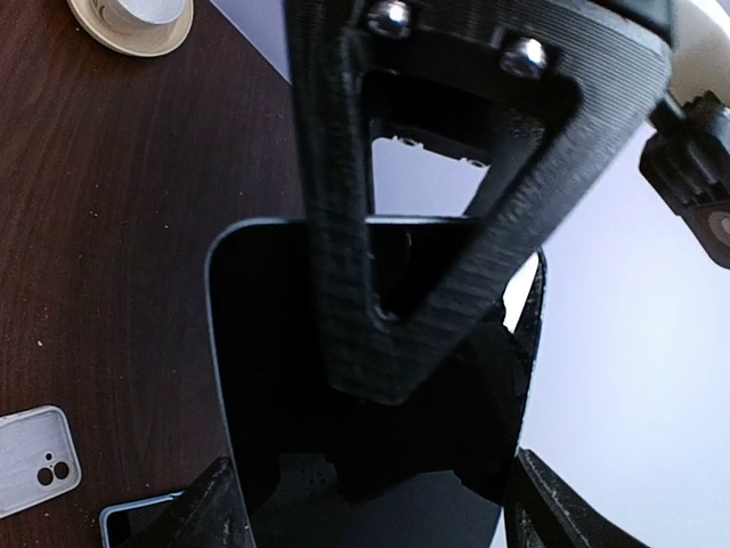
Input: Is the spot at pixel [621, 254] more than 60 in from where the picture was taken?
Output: nope
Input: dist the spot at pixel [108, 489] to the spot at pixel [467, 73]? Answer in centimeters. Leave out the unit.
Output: 41.5
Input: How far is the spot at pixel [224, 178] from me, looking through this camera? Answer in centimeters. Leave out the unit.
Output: 49.0
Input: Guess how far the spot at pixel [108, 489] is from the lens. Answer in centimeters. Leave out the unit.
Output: 26.8
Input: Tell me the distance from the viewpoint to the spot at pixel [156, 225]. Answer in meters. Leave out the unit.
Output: 0.378
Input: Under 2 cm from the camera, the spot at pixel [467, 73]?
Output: nope
